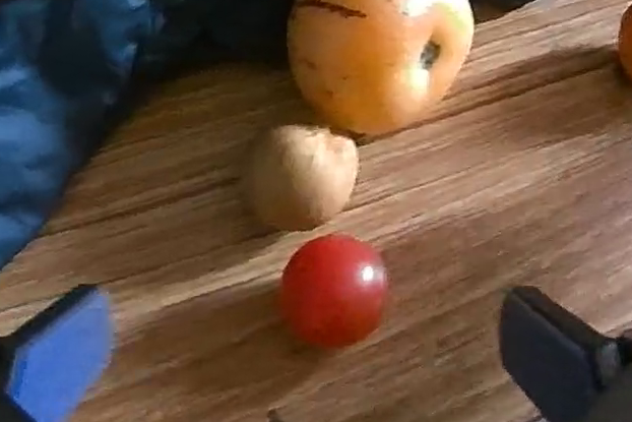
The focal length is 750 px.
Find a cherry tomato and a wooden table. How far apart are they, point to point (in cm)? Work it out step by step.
Cherry tomato: at (333, 290), depth ≈ 15.5 cm
Wooden table: at (603, 224), depth ≈ 18.7 cm
Offset across the image ≈ 7.3 cm
Depth offset = 18.7 - 15.5 = 3.2 cm
Total distance = √(offset across the image² + depth offset²) = √(7.3² + 3.2²) = 8.0 cm
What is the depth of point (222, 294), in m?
0.171
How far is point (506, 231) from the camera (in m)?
0.184
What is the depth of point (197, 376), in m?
0.159
